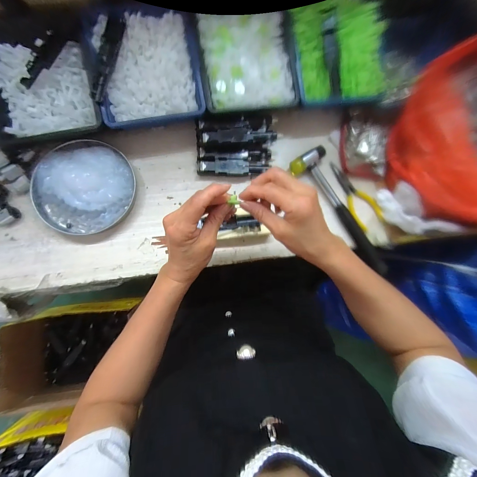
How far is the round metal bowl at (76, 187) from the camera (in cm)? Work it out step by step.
Opposite edges: (29, 187), (135, 187)
True span parallel to the image plane ≈ 15.7 cm
Span in pixels = 135 - 29 = 106 px
Focal length ≈ 230 px
Depth = focal length * true span / span in pixels = 230 * 15.7 / 106 = 34.1 cm
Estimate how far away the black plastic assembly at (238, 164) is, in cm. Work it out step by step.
Opposite edges: (196, 162), (269, 163)
True span parallel to the image plane ≈ 11.9 cm
Span in pixels = sqrt((269 - 196)^2 + (163 - 162)^2) = 73 px
Depth = focal length * true span / span in pixels = 230 * 11.9 / 73 = 37.5 cm
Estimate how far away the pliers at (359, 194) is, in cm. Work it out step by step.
Opposite edges: (331, 162), (384, 222)
True span parallel to the image plane ≈ 13.7 cm
Span in pixels = sqrt((384 - 331)^2 + (222 - 162)^2) = 80 px
Depth = focal length * true span / span in pixels = 230 * 13.7 / 80 = 39.4 cm
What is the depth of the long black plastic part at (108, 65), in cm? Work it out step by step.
Opposite edges: (117, 17), (95, 102)
True span parallel to the image plane ≈ 12.3 cm
Span in pixels = sqrt((117 - 95)^2 + (102 - 17)^2) = 88 px
Depth = focal length * true span / span in pixels = 230 * 12.3 / 88 = 32.1 cm
